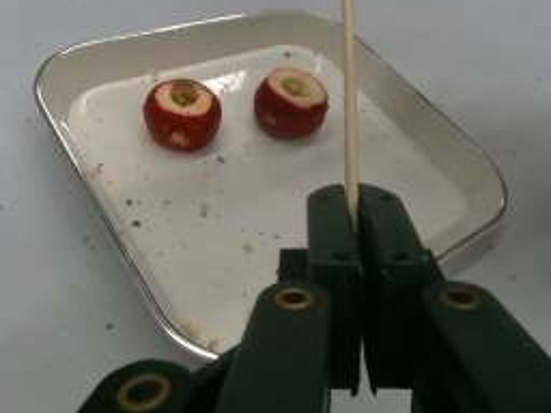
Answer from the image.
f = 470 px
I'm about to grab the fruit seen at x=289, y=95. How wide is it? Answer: approximately 3.0 centimeters
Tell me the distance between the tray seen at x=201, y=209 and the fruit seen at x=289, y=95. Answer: approximately 5.9 centimeters
